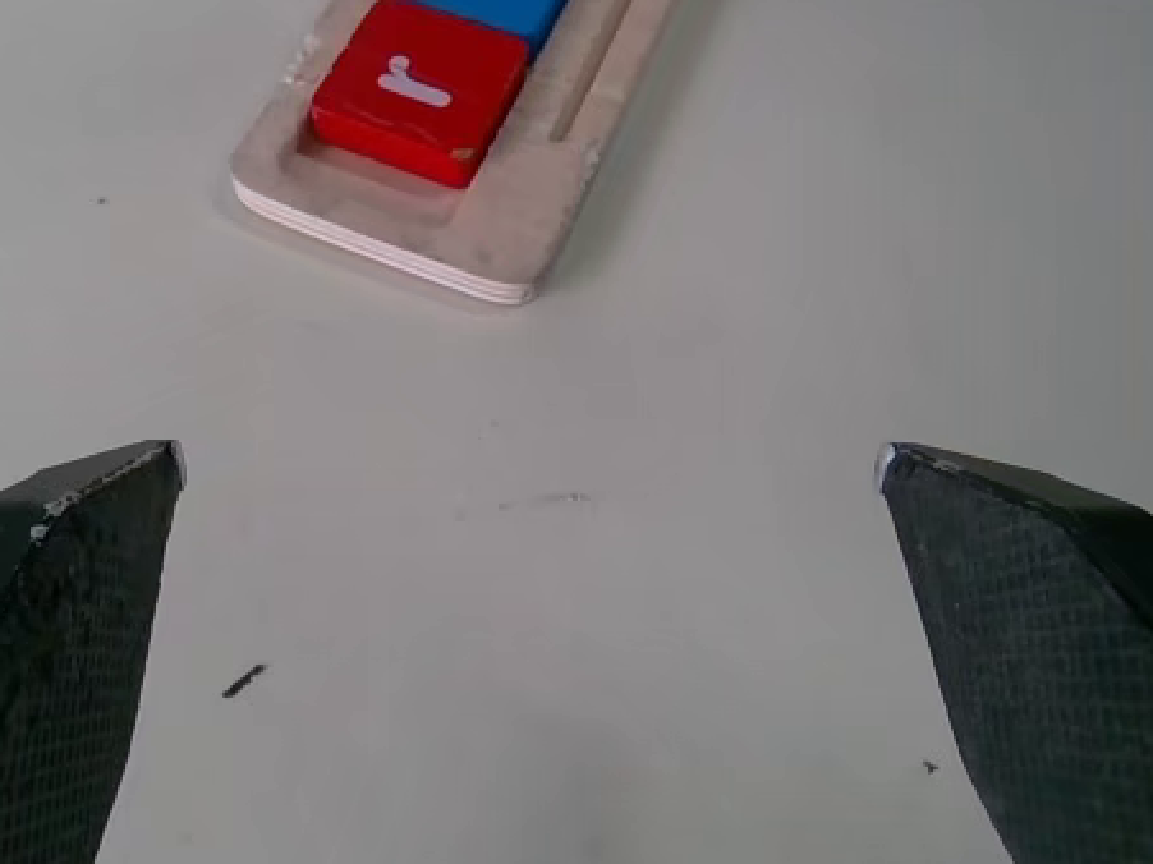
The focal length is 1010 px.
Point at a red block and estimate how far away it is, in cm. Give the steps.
Pixel: (417, 98)
Edge pixels: (339, 60), (503, 118)
Size in the image = sqrt((503 - 339)^2 + (118 - 60)^2) = 174 px
Real size ≈ 3.2 cm
Distance from the camera = focal length * real size / size in the image = 1010 * 3.2 / 174 = 18.6 cm
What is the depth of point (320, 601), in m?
0.155
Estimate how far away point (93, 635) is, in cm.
7.8
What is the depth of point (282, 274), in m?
0.180
